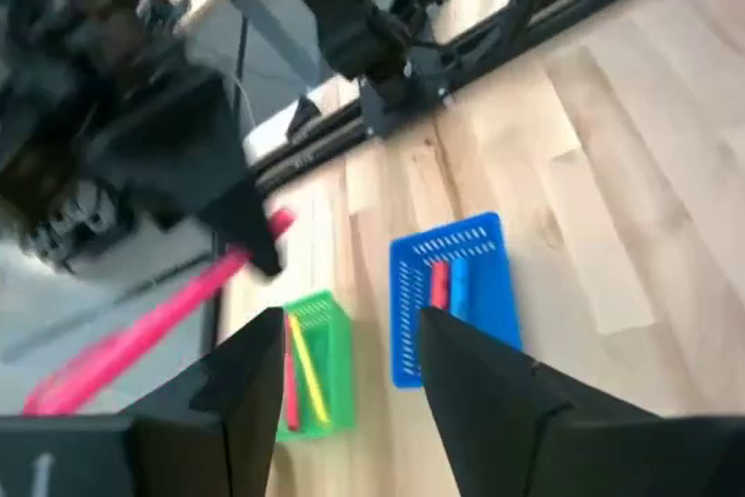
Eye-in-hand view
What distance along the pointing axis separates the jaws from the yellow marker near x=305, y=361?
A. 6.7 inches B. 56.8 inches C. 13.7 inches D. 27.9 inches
C
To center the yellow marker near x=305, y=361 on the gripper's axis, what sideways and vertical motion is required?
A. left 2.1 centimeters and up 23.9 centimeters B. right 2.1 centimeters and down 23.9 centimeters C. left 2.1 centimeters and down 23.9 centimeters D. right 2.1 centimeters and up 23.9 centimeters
C
